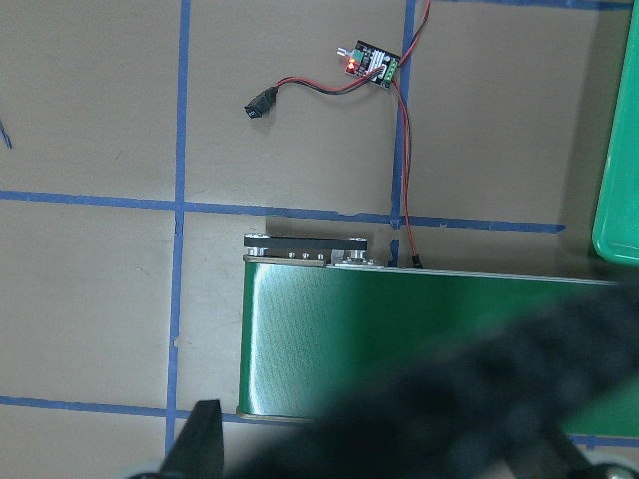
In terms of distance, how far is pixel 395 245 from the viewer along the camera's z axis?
20.07 inches

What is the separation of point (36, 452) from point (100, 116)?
39.6cm

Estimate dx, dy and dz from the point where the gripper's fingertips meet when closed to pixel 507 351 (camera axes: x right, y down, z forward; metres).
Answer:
(0.074, -0.006, 0.055)

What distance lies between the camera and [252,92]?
501mm

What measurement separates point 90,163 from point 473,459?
1.636ft

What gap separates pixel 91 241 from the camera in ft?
1.699

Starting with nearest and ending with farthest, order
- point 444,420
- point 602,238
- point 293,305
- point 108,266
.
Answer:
1. point 444,420
2. point 293,305
3. point 602,238
4. point 108,266

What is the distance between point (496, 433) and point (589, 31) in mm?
491

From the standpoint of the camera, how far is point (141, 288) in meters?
0.521

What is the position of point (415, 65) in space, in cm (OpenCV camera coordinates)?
(10.0, -18.9, 49.6)

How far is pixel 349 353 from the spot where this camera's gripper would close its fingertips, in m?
0.288

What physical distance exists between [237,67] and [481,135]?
27.4cm

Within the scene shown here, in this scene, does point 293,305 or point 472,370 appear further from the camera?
point 293,305

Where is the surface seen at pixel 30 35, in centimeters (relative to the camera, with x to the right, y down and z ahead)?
(-31.9, -22.5, 50.3)

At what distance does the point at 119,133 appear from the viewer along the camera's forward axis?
1.668 ft

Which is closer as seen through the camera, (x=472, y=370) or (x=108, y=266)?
(x=472, y=370)

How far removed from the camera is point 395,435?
0.489ft

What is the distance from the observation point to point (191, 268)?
517mm

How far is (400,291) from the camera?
0.438 meters

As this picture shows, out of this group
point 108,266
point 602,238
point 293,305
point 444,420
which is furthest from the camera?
point 108,266

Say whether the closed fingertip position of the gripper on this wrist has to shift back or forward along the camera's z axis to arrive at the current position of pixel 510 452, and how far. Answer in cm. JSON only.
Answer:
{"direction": "back", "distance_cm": 2.1}

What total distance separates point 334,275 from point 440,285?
10.0 cm

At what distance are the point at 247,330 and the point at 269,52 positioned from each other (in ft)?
0.966

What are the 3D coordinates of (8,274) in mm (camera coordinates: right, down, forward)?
(-356, 38, 523)

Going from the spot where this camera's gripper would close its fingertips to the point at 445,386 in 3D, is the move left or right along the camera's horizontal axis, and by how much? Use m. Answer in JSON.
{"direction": "right", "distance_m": 0.032}

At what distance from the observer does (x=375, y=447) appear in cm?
14.8
